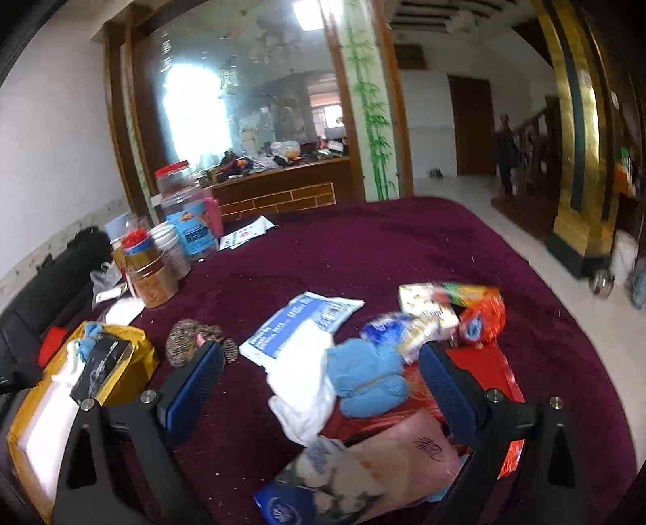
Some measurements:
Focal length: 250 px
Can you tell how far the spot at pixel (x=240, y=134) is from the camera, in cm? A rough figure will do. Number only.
122
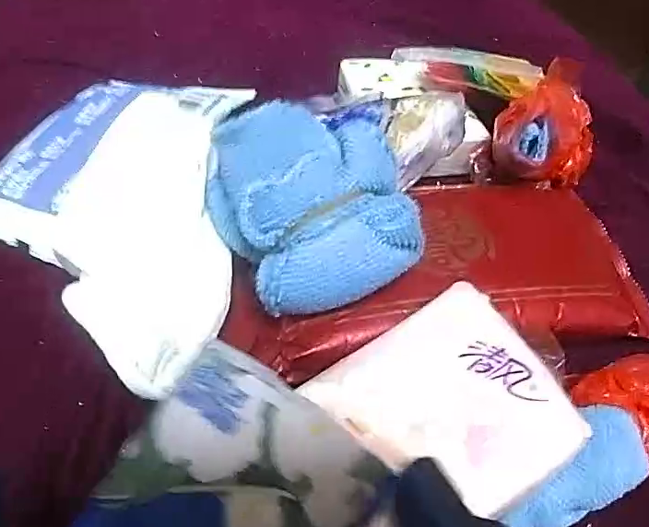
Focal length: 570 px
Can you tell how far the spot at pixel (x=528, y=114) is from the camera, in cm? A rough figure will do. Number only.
22
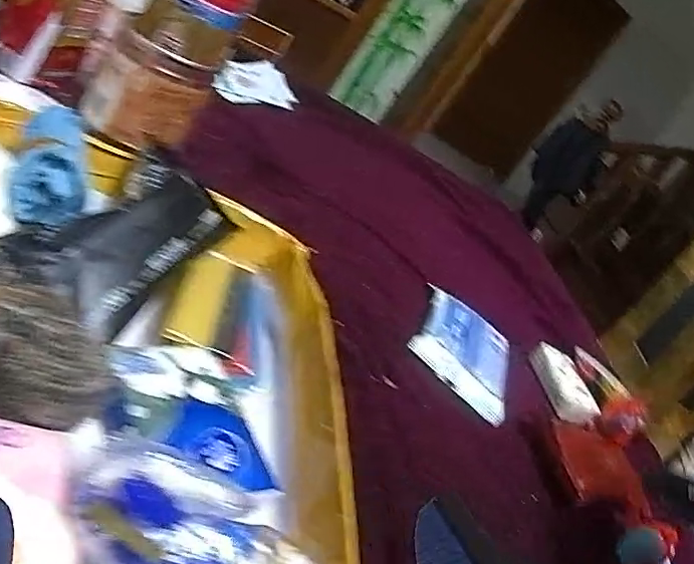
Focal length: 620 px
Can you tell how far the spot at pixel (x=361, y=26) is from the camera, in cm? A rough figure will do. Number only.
133
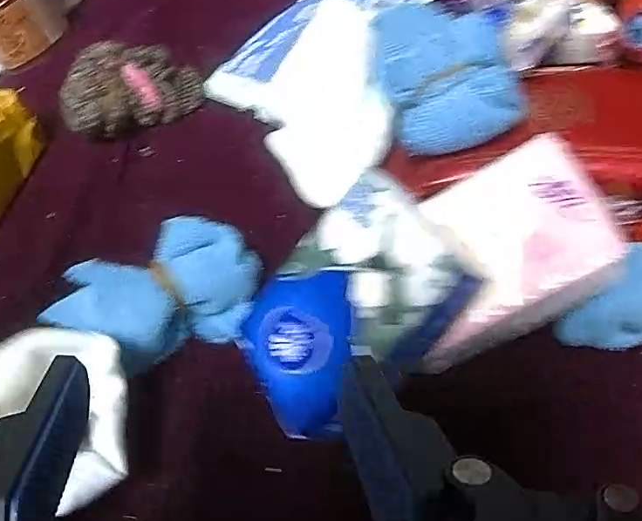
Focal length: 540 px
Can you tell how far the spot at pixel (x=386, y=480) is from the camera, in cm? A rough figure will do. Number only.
9
